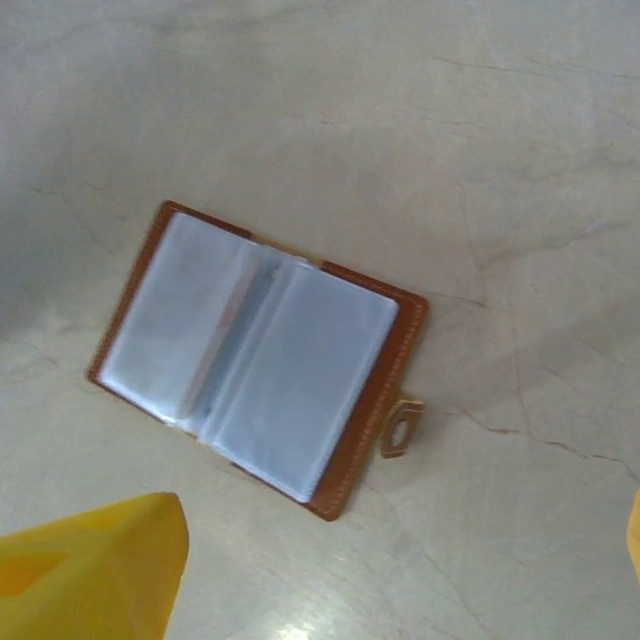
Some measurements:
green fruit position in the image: Not in frame.
TCP lateral offset to the card holder located at x=258, y=354: Left by 6.7 cm.
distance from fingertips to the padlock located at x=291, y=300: Not in frame.
